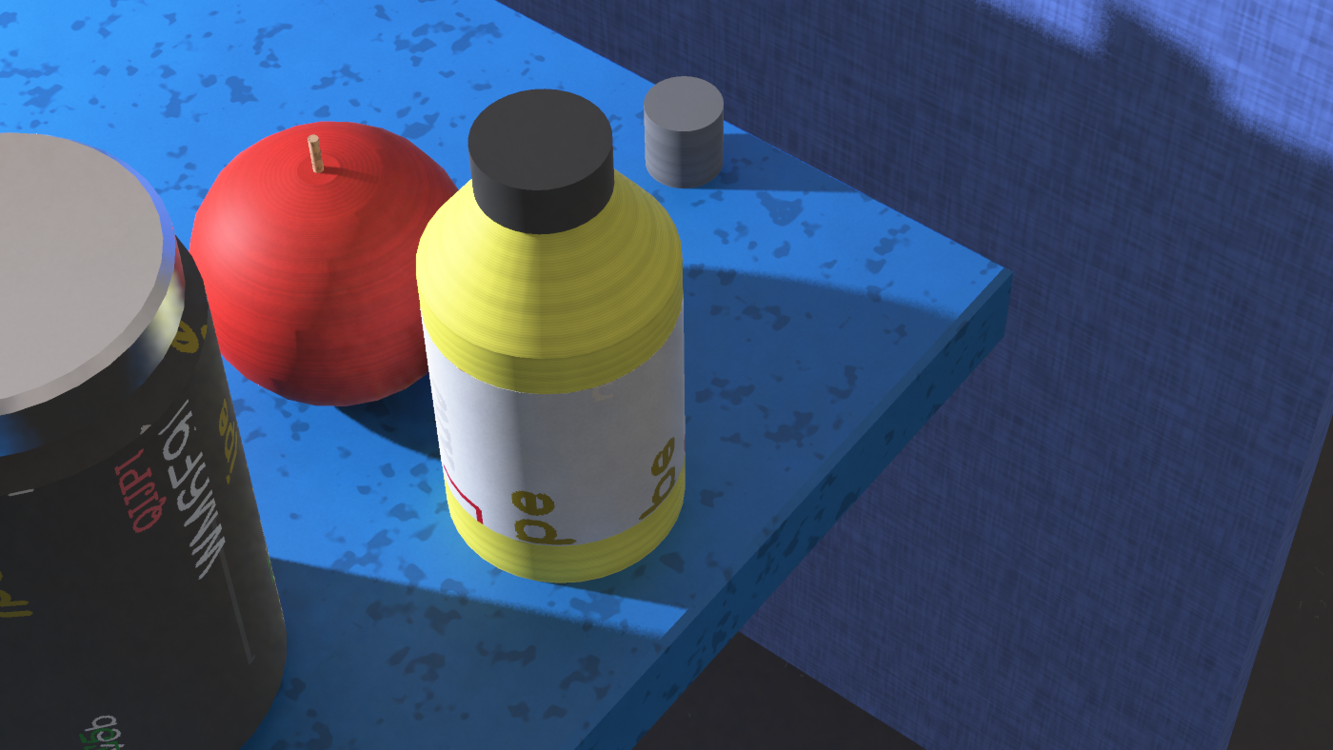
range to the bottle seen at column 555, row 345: 504 mm
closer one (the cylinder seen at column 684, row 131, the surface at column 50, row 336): The surface at column 50, row 336
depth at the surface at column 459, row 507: 567 mm
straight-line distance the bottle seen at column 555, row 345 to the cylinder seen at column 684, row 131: 146 mm
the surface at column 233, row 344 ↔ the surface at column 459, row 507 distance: 67 mm
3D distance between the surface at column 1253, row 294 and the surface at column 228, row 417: 626 mm
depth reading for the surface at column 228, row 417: 481 mm
